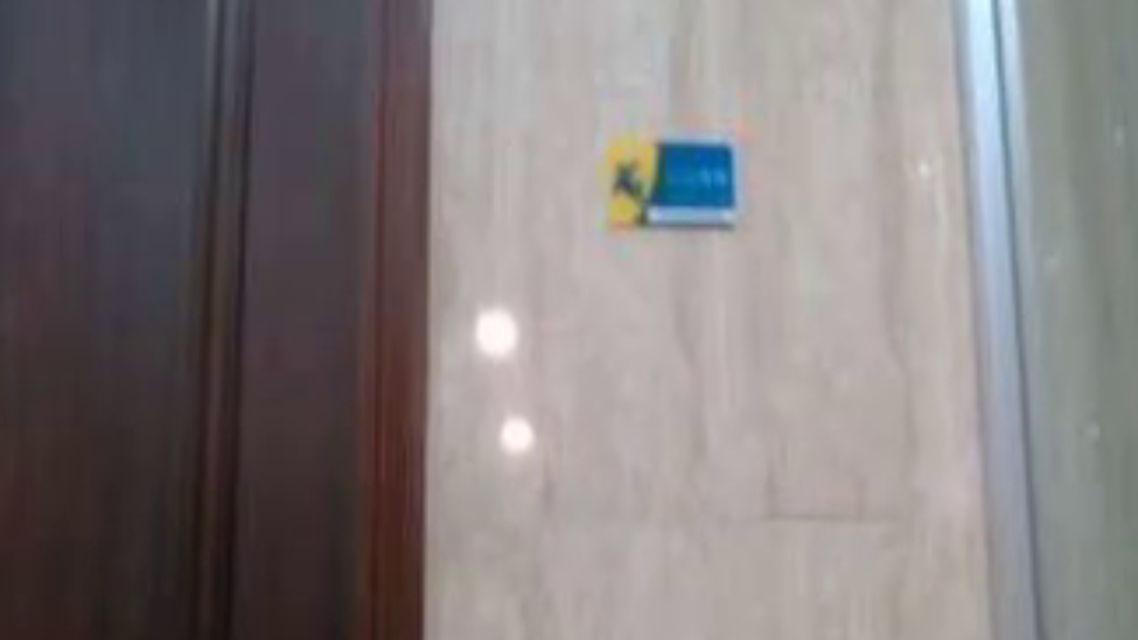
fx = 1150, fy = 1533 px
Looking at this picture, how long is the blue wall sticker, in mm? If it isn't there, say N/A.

approximately 115 mm

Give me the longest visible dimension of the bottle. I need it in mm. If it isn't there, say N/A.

N/A

